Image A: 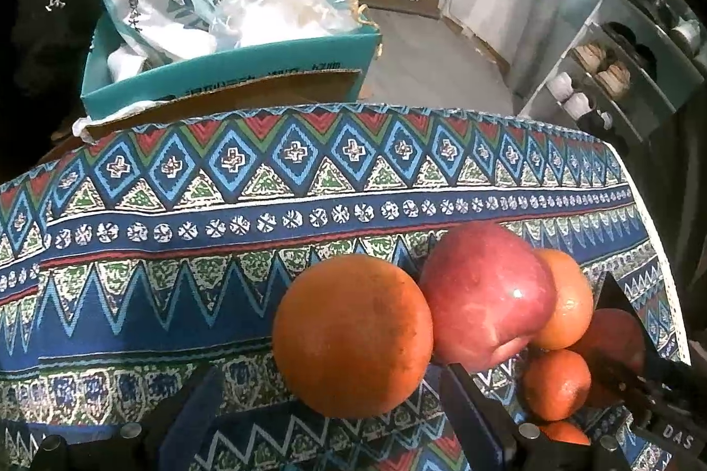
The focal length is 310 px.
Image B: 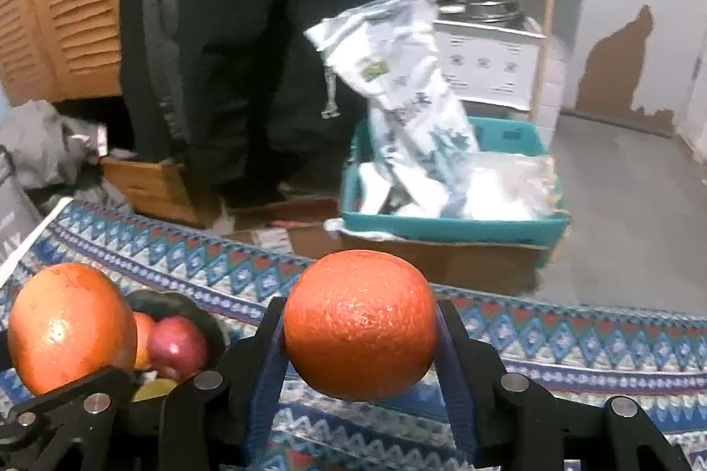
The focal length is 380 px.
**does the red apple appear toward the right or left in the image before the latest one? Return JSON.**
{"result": "right"}

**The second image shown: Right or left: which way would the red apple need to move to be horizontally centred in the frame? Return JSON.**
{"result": "right"}

